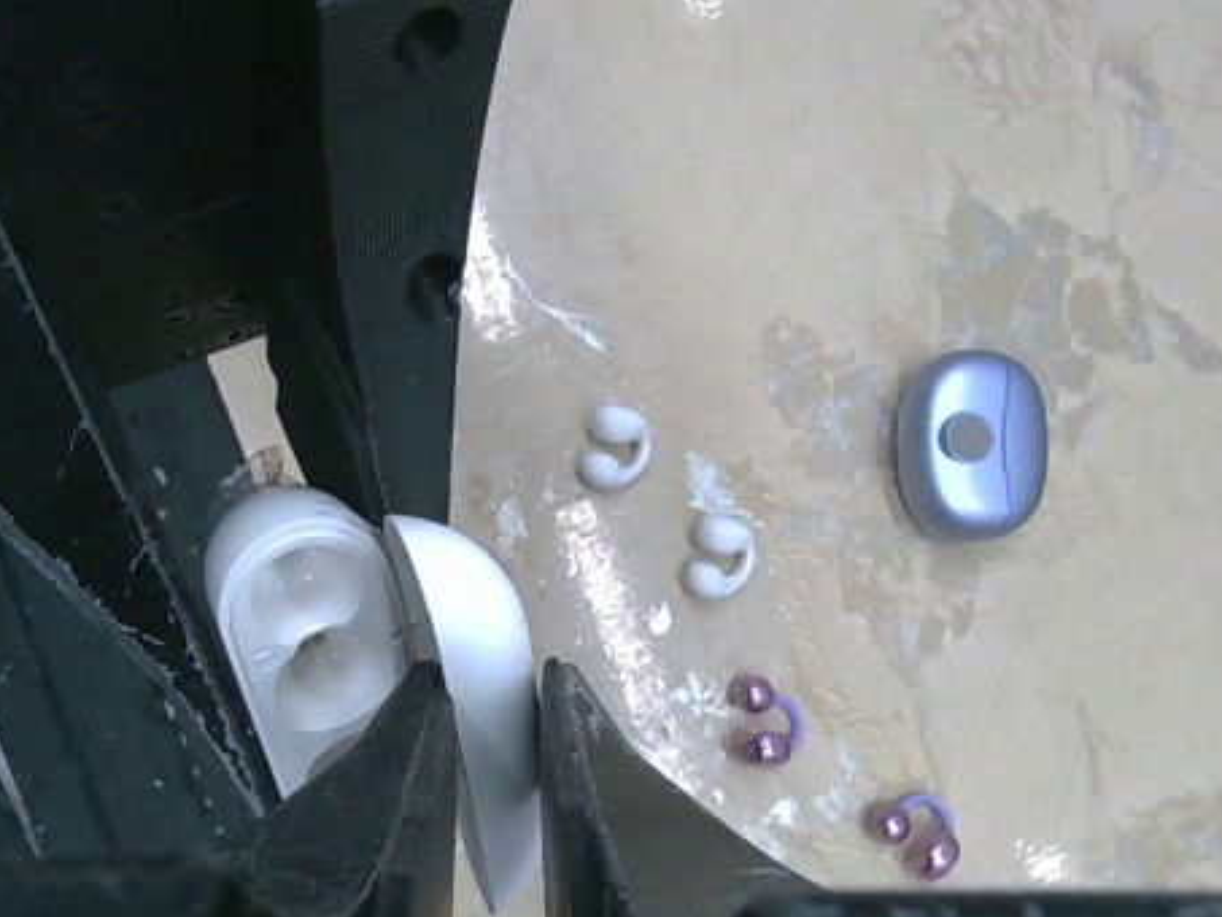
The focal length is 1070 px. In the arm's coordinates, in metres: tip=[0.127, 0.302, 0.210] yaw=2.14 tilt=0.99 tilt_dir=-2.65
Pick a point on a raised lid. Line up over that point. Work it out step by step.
Raised lid: at (495, 699)
Going straight down, the gripper lands at: (499, 680)
Offset right in the picture ≈ -0.001 m
Offset up in the picture ≈ -0.002 m
Picture right, in the arm's axes = (cos(yaw), sin(yaw)) = (cos(2.14), sin(2.14)) = (-0.539, 0.842)
Picture up, in the arm's axes = (-sin(yaw), cos(yaw)) = (-0.842, -0.539)
Move = offset right × picture right + offset up × picture up = -0.001 × (-0.539, 0.842) + (-0.002) × (-0.842, -0.539) = (0.002, 0.000) m
Target = tip + move = (0.127, 0.302) + (0.002, 0.000) = (0.129, 0.302) m
Length of the move = √(0.002² + 0.000²) = 0.002 m
Lined up before moving (within 0.02 m)? 0.002 < 0.02, so yes
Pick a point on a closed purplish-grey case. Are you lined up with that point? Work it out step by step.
Closed purplish-grey case: at (969, 443)
Going straight down, the gripper lands at: (499, 680)
Offset right in the picture ≈ 0.168 m
Offset up in the picture ≈ 0.073 m
Picture right, in the arm's axes = (cos(yaw), sin(yaw)) = (cos(2.14), sin(2.14)) = (-0.539, 0.842)
Picture up, in the arm's axes = (-sin(yaw), cos(yaw)) = (-0.842, -0.539)
Move = offset right × picture right + offset up × picture up = 0.168 × (-0.539, 0.842) + 0.073 × (-0.842, -0.539) = (-0.152, 0.102) m
Target = tip + move = (0.127, 0.302) + (-0.152, 0.102) = (-0.025, 0.404) m
Length of the move = √((-0.152)² + 0.102²) = 0.183 m
Lined up (within 0.02 m)? 0.183 ≥ 0.02, so no
